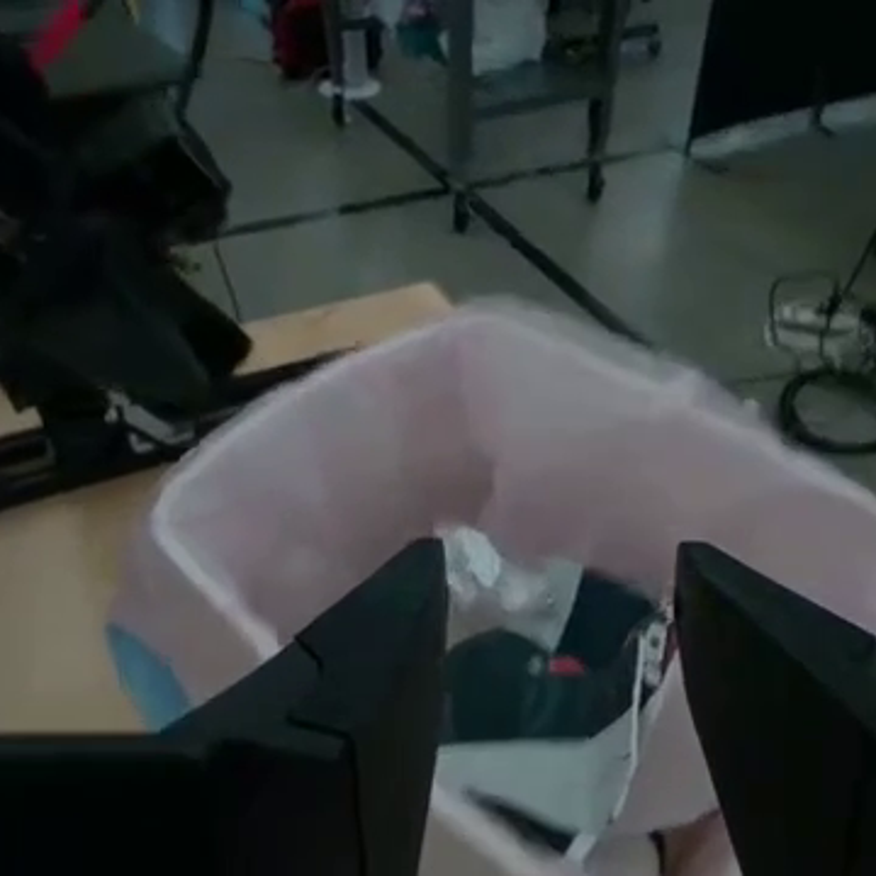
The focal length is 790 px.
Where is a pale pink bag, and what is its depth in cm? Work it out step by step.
Position in the image: (667, 463)
Edges: (151, 513), (838, 476)
Apparent span = sqrt((838 - 151)^2 + (513 - 476)^2) = 688 px
Actual span: about 23.4 cm
Distance = focal length * actual span / apparent span = 790 * 23.4 / 688 = 26.9 cm
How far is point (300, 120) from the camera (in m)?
3.654
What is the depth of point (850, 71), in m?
2.925
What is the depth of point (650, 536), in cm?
30.9
